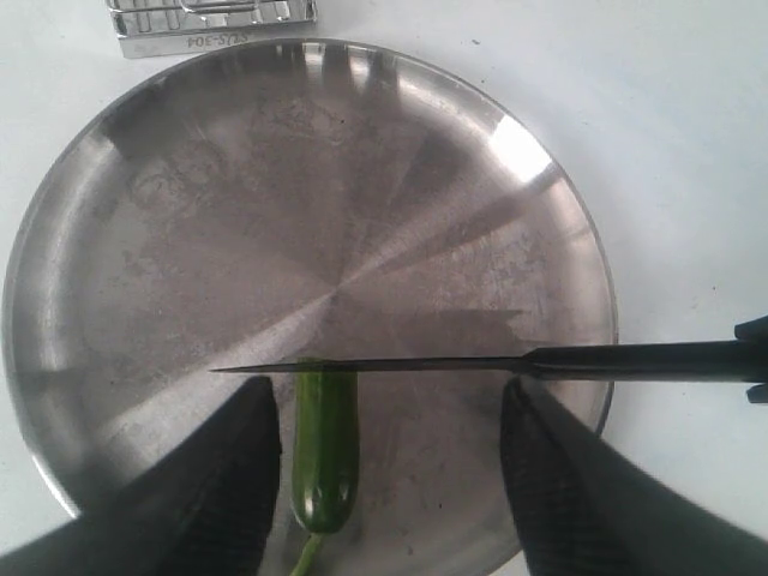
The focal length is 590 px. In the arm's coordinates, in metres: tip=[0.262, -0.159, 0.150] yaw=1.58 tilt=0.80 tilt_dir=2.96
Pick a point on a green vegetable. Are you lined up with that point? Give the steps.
Green vegetable: at (325, 457)
Where the gripper would land if lowered straight down: (325, 469)
Gap right in the image ≈ 0.000 m
Gap up in the image ≈ 0.004 m
Image right, in the arm's axes = (cos(yaw), sin(yaw)) = (cos(1.58), sin(1.58)) = (-0.009, 1.000)
Image up, in the arm's axes = (-sin(yaw), cos(yaw)) = (-1.000, -0.009)
Move = gap right × image right + gap up × image up = 0.000 × (-0.009, 1.000) + 0.004 × (-1.000, -0.009) = (-0.004, 0.000) m
Goal = tip + move = (0.262, -0.159) + (-0.004, 0.000) = (0.258, -0.159) m
Distance to move = √((-0.004)² + 0.000²) = 0.004 m
Lined up (within 0.02 m)? 0.004 < 0.02, so yes
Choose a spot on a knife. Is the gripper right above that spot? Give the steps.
Knife: at (480, 363)
Where the gripper would land if lowered straight down: (325, 469)
Gap right in the image ≈ 0.071 m
Gap up in the image ≈ 0.048 m
Image right, in the arm's axes = (cos(yaw), sin(yaw)) = (cos(1.58), sin(1.58)) = (-0.009, 1.000)
Image up, in the arm's axes = (-sin(yaw), cos(yaw)) = (-1.000, -0.009)
Move = gap right × image right + gap up × image up = 0.071 × (-0.009, 1.000) + 0.048 × (-1.000, -0.009) = (-0.049, 0.071) m
Goal = tip + move = (0.262, -0.159) + (-0.049, 0.071) = (0.213, -0.088) m
Distance to move = √((-0.049)² + 0.071²) = 0.086 m
Lined up (within 0.02 m)? 0.086 ≥ 0.02, so no
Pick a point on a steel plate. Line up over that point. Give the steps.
Steel plate: at (300, 180)
Where the gripper would land if lowered straight down: (325, 469)
Gap right in the image ≈ -0.016 m
Gap up in the image ≈ 0.137 m
Image right, in the arm's axes = (cos(yaw), sin(yaw)) = (cos(1.58), sin(1.58)) = (-0.009, 1.000)
Image up, in the arm's axes = (-sin(yaw), cos(yaw)) = (-1.000, -0.009)
Move = gap right × image right + gap up × image up = -0.016 × (-0.009, 1.000) + 0.137 × (-1.000, -0.009) = (-0.137, -0.017) m
Goal = tip + move = (0.262, -0.159) + (-0.137, -0.017) = (0.125, -0.176) m
Distance to move = √((-0.137)² + (-0.017)²) = 0.138 m
Lined up to begin with (within 0.02 m)? 0.138 ≥ 0.02, so no
